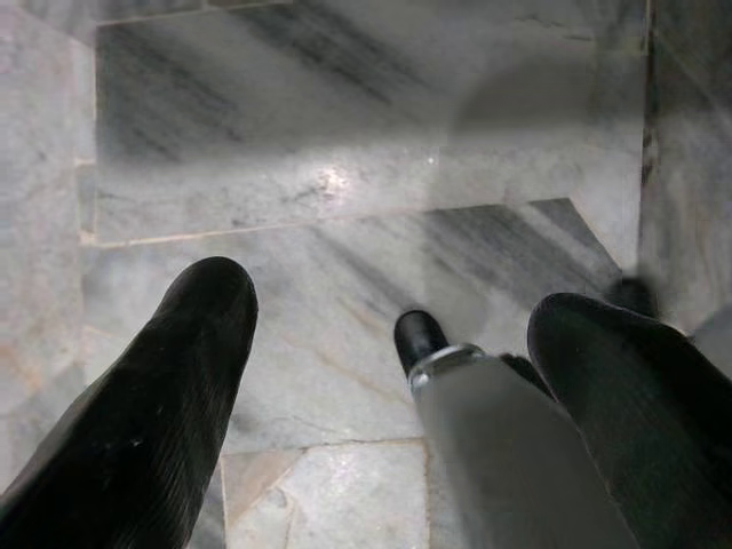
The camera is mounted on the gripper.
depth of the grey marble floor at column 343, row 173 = 63.9 cm.
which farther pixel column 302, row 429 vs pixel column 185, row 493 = Pixel column 302, row 429.
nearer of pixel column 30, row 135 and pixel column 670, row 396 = Pixel column 670, row 396.
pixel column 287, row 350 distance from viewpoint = 65.0 cm.
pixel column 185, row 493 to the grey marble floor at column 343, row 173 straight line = 59.8 cm.
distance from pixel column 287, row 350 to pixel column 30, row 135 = 48.5 cm.
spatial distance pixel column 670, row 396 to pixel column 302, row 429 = 63.3 cm.
